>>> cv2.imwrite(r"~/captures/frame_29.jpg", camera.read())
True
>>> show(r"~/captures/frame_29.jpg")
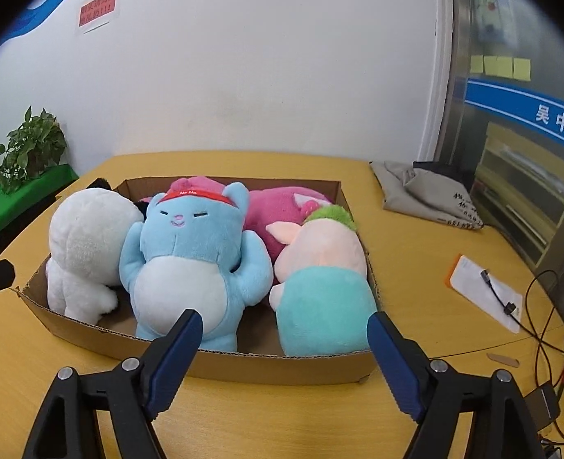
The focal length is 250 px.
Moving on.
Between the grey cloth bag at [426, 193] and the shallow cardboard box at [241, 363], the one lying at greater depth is the grey cloth bag.
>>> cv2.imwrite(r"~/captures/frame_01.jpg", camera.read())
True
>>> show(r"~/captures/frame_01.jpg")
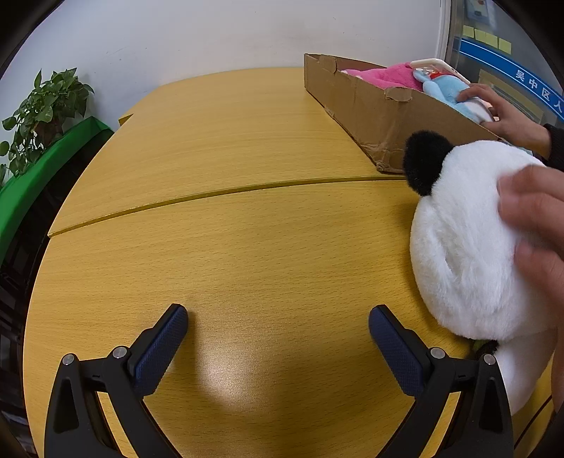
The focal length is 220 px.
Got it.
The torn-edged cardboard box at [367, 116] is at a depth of 19.7 centimetres.
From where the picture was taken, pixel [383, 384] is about 8.7 centimetres away.
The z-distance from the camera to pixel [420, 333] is 10.3 centimetres.
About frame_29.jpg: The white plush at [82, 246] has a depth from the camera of 21.8 centimetres.
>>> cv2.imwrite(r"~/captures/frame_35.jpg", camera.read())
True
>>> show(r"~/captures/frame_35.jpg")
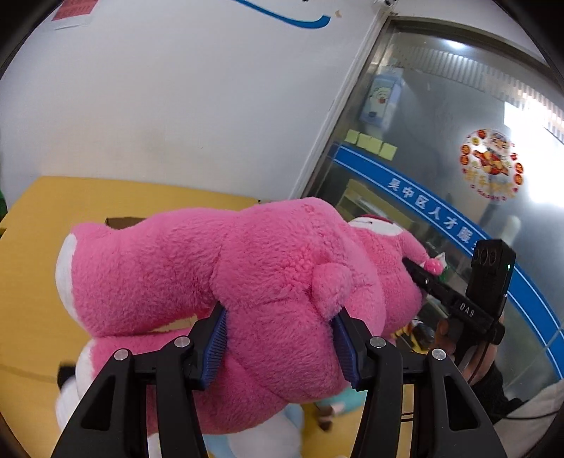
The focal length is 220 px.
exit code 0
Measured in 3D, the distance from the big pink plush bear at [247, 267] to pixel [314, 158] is 98.9 centimetres.
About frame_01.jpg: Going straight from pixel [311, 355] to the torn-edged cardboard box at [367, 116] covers 23.0 centimetres.
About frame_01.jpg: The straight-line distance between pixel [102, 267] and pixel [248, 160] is 16.8 centimetres.
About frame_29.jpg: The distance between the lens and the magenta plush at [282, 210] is 33.8 centimetres.
